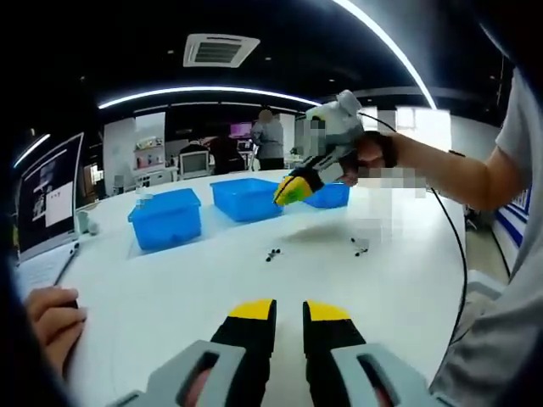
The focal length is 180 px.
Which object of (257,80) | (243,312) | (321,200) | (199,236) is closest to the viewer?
(243,312)

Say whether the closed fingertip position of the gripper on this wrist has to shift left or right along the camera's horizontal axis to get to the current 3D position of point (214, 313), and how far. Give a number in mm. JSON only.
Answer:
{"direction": "left", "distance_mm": 55}

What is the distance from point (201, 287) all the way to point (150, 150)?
13.324 feet

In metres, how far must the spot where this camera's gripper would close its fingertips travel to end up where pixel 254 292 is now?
0.042

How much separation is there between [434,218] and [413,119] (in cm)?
466.5

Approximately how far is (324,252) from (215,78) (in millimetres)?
3806

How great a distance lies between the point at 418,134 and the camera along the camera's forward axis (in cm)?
307.6

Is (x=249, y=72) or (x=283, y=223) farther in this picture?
(x=249, y=72)

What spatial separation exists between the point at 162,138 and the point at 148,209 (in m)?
3.845

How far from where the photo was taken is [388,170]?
0.809 feet

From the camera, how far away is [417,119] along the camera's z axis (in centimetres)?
296.7

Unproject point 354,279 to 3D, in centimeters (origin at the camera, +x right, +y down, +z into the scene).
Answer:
(7.4, 6.2, 16.9)

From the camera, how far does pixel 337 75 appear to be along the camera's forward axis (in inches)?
100.56

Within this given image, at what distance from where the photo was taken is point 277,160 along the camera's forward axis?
8.141 feet

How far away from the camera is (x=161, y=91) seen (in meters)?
2.248

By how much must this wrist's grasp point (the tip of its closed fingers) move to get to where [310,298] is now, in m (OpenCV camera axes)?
(0.026, 0.019, 0.024)

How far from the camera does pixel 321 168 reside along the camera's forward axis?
223 millimetres

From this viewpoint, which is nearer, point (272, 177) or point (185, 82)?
point (272, 177)

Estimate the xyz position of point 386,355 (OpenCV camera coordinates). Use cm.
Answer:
(3.9, 5.1, 4.4)

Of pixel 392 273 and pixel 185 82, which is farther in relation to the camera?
pixel 185 82

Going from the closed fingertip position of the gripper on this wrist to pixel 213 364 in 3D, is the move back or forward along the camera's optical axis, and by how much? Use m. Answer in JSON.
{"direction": "back", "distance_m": 0.078}

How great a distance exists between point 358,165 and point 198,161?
2.623m

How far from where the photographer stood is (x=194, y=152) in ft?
7.417

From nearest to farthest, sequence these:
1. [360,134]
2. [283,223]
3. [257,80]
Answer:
[360,134], [283,223], [257,80]

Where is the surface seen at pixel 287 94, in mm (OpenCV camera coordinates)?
(87, -3077, 3607)

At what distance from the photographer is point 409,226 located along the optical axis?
0.974 ft

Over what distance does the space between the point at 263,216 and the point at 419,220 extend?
357 millimetres
